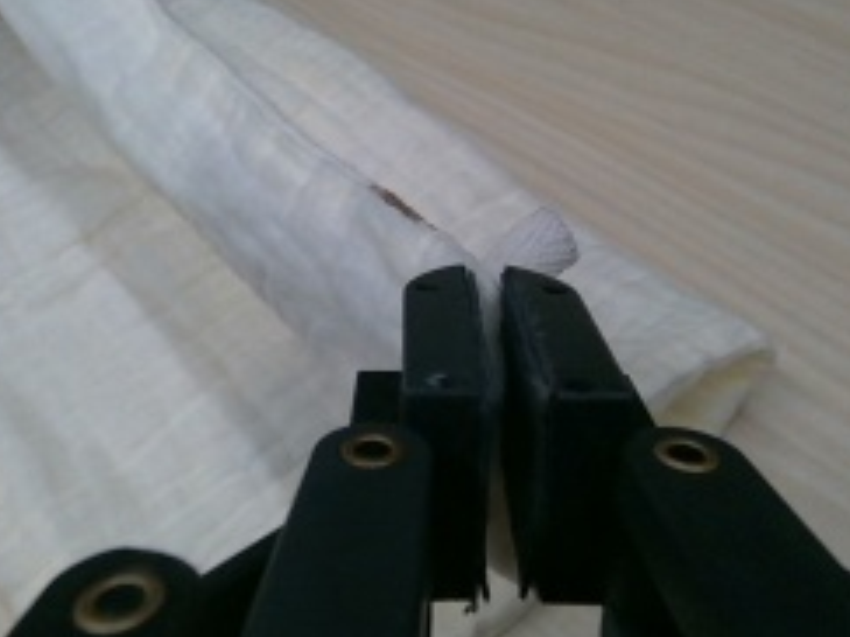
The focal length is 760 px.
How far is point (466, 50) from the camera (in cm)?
26.2
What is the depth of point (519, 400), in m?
0.08
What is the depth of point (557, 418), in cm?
7.3
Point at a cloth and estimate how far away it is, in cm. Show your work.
Pixel: (117, 204)
Edge pixels: (4, 586), (360, 63)
Size in pixels = sqrt((360 - 4)**2 + (586 - 63)**2) = 633 px
Real size ~ 17.1 cm
Depth = focal length * real size / size in pixels = 760 * 17.1 / 633 = 20.5 cm
